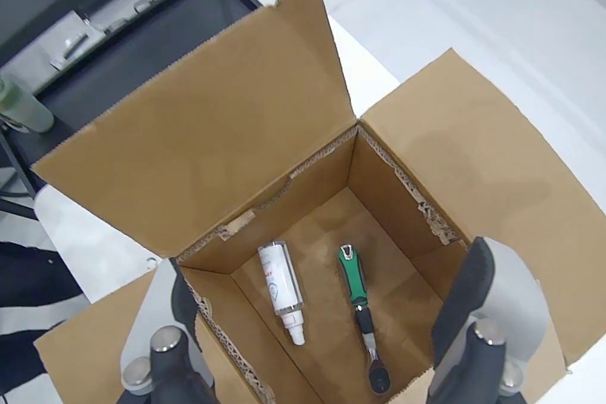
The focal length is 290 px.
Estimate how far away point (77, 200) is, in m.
0.196
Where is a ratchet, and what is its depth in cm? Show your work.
Pixel: (362, 314)
Opposite edges: (345, 244), (383, 393)
Size in the image = √((383 - 345)² + (393 - 244)²) = 154 px
True size ≈ 19.4 cm
Depth = focal length · true size / size in the image = 290 · 19.4 / 154 = 36.5 cm
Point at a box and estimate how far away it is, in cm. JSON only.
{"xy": [247, 110], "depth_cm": 22.5}
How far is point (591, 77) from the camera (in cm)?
128.5
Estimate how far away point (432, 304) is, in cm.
41.1
